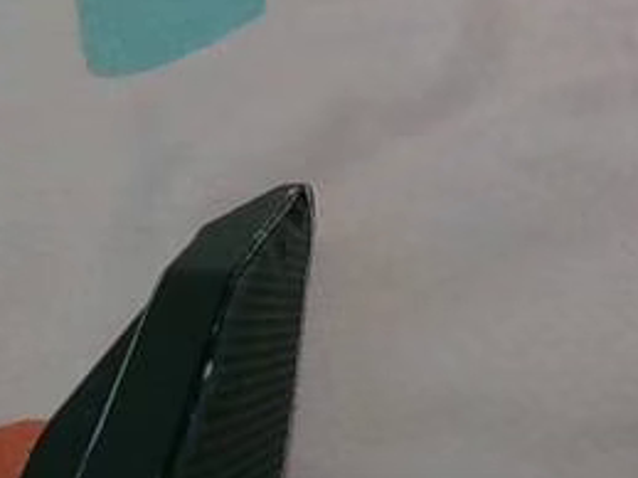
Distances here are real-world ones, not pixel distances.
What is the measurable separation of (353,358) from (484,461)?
0.060 ft

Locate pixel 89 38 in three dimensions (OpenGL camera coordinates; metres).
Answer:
(-0.031, 0.027, -0.141)

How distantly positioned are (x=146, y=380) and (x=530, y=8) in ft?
0.273

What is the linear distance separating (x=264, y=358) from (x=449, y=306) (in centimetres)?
2.5

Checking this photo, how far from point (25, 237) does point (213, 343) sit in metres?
0.048

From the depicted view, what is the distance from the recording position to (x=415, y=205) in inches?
4.80

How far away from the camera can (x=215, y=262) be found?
96 mm

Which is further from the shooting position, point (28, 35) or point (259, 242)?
point (28, 35)

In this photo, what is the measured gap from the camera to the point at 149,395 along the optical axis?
0.081m

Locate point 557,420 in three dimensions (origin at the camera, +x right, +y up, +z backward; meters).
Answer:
(0.025, -0.019, -0.108)

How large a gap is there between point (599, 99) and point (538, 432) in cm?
4.4

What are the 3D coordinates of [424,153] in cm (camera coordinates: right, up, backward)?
(1.3, 1.0, -12.5)

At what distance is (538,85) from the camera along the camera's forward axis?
0.128 metres

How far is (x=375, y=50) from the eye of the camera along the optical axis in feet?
0.452

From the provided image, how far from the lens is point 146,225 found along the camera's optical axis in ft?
0.419

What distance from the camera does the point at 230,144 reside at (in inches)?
5.22

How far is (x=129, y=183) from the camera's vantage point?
130 mm

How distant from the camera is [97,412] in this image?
3.19 inches

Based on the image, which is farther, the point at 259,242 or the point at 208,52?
the point at 208,52
